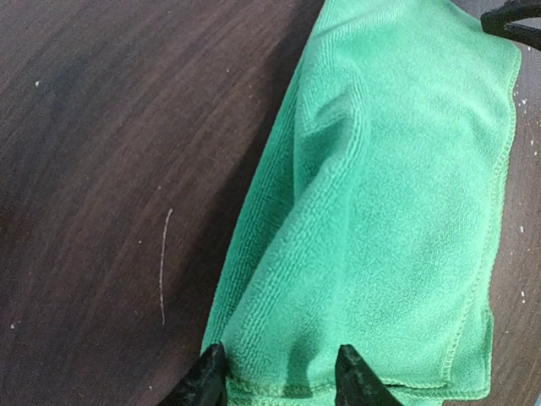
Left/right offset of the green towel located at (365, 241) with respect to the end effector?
3.8 centimeters right.
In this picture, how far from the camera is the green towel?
12.4 centimeters.
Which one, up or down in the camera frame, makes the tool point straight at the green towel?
Up.
